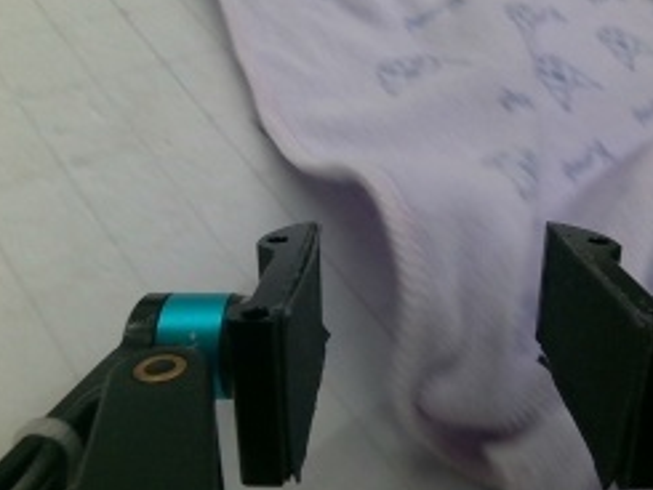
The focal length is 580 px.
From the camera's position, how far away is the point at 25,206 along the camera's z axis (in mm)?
132

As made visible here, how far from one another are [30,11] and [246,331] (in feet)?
0.466

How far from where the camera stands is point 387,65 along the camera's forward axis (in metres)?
0.186

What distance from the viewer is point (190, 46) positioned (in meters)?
0.175

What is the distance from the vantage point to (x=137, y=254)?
0.132m

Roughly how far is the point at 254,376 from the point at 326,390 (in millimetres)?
53

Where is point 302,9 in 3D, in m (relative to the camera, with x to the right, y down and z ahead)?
(-0.008, -0.079, 0.194)

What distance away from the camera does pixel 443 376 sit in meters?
0.104

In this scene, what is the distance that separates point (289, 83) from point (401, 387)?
102 mm

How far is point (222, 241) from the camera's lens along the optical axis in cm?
13.9

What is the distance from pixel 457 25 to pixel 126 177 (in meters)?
0.130

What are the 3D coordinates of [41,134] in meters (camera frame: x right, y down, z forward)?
(-0.068, -0.027, 0.144)

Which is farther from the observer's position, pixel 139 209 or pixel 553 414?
pixel 139 209

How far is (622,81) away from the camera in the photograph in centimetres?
21.5

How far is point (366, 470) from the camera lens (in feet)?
0.379

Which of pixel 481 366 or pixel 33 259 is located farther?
pixel 33 259

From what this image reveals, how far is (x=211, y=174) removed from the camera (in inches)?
5.88

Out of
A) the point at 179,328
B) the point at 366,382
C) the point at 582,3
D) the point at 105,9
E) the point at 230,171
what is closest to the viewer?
the point at 179,328

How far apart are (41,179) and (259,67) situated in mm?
68

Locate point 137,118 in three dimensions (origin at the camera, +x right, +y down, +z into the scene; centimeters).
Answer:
(-4.9, -3.3, 15.4)

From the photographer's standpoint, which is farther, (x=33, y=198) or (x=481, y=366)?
(x=33, y=198)

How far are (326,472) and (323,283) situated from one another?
0.043m

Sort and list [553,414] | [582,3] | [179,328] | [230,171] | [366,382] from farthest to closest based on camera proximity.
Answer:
[582,3], [230,171], [366,382], [553,414], [179,328]
